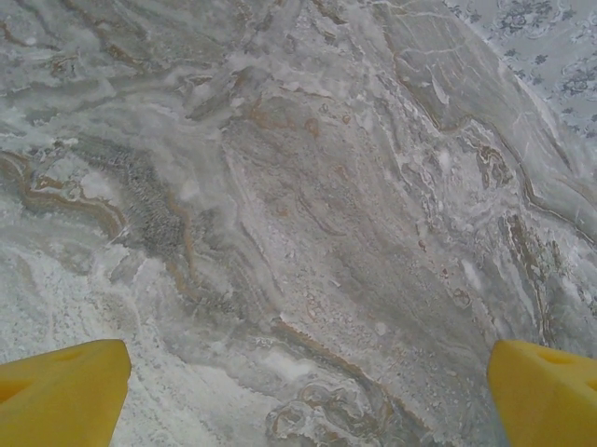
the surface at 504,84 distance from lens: 409mm.
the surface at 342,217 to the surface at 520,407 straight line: 213mm.
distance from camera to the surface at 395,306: 298mm.
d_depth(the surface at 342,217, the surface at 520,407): 207mm.
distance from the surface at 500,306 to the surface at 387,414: 159mm.
